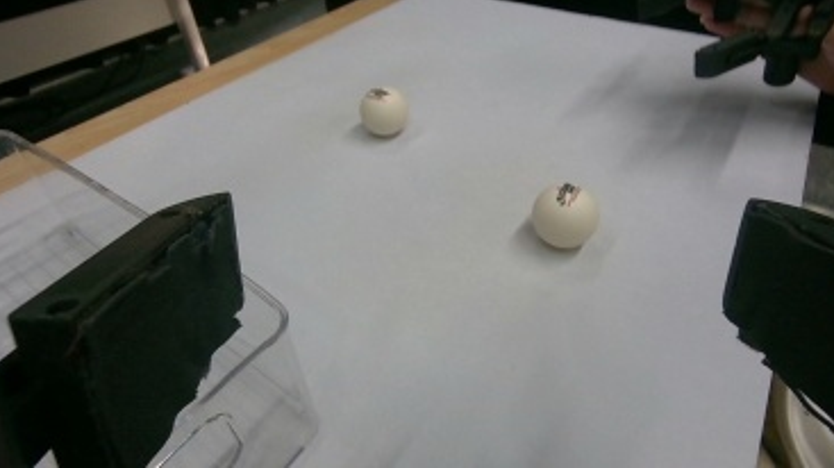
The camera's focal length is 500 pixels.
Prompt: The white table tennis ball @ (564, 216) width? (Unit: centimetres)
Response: 3.8

